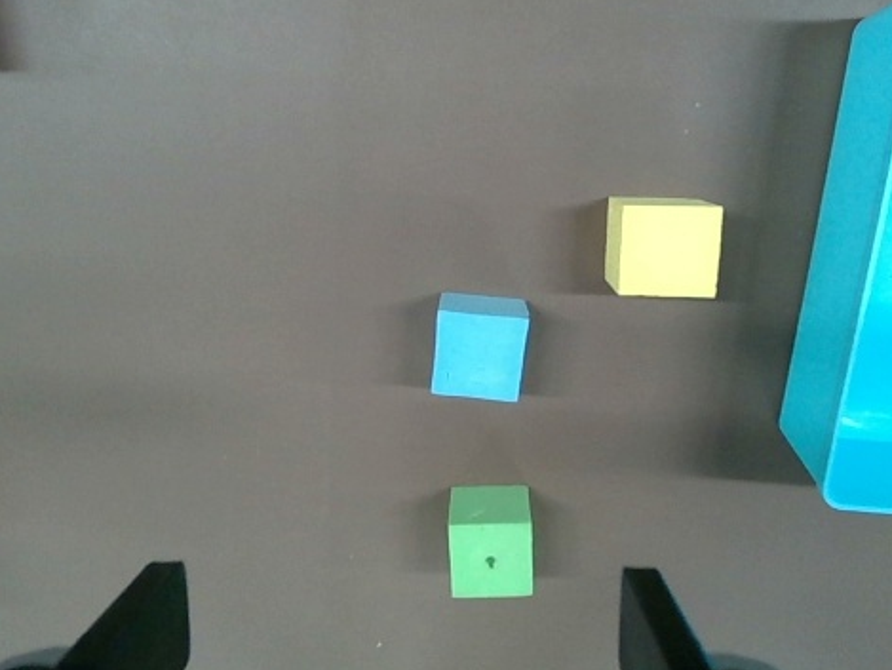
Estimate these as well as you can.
**How far is it, along the gripper's heading, from the fingertips to the green cube?**
Approx. 36.0 centimeters.

**How far is it, along the gripper's heading, from the fingertips to the sky-blue block at (482, 330)?**
Approx. 33.3 centimeters.

**How far do the fingertips need to slide left or right to match up with the green cube?**
3.6 centimeters right.

